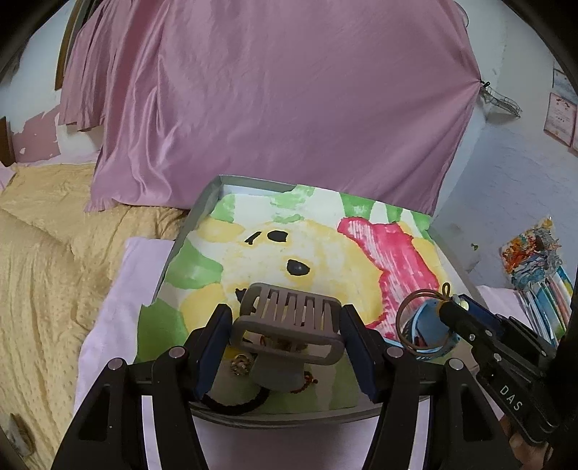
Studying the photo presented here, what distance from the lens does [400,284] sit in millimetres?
236

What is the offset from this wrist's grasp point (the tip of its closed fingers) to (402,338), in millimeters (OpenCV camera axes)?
(95, 36, 24)

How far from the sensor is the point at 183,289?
147 millimetres

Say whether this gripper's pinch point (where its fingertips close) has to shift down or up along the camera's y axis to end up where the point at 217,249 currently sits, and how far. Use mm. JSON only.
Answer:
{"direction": "up", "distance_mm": 38}

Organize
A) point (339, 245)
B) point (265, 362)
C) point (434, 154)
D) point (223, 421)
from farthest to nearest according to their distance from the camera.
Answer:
1. point (434, 154)
2. point (339, 245)
3. point (265, 362)
4. point (223, 421)

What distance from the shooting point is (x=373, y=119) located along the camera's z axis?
0.726 meters

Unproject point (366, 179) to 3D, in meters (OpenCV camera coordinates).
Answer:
(0.351, -0.317, 0.883)

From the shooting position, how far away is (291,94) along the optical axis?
2.125 feet

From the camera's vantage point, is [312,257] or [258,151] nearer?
[312,257]

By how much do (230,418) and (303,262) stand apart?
0.524 ft

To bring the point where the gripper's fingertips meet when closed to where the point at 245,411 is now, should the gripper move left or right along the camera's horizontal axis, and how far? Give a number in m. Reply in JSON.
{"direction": "left", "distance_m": 0.024}

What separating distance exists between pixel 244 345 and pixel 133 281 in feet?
0.390

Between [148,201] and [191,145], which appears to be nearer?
[148,201]

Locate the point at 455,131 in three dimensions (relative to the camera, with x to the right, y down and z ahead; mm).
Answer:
(834, -593, 729)

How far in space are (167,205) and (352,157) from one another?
71.4 centimetres

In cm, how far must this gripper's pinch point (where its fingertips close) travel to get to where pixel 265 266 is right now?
7.8

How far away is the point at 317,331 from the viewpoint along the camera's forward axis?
9.9cm

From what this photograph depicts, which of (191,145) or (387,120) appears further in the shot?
(387,120)

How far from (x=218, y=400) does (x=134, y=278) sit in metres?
0.121

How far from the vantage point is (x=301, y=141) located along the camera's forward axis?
2.522ft

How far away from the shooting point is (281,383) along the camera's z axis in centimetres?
11.6

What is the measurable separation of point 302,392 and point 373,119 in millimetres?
930

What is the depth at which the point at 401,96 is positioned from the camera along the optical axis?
654 mm

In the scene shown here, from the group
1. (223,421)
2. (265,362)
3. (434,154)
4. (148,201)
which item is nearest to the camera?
(223,421)

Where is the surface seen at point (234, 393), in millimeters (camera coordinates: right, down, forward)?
(-31, 86, 113)

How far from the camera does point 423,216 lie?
318mm

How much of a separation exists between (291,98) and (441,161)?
0.795 meters
